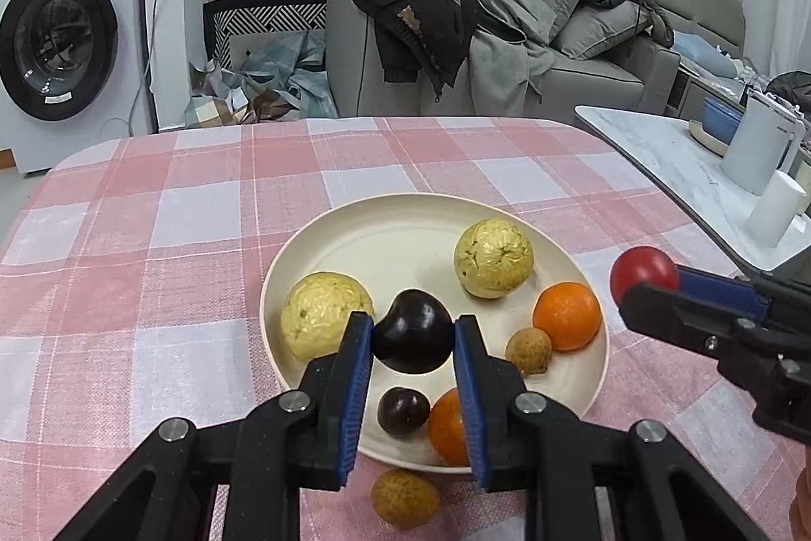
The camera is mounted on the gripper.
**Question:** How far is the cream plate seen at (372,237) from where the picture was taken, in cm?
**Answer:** about 27.8 cm

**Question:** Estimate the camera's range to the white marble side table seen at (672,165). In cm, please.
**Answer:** about 72.8 cm

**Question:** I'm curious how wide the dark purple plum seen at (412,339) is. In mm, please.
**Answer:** about 23 mm

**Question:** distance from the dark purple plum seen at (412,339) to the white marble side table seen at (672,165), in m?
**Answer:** about 0.843 m

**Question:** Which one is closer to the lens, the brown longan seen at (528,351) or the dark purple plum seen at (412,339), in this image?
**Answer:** the dark purple plum

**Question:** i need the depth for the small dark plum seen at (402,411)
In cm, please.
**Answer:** about 16.2 cm

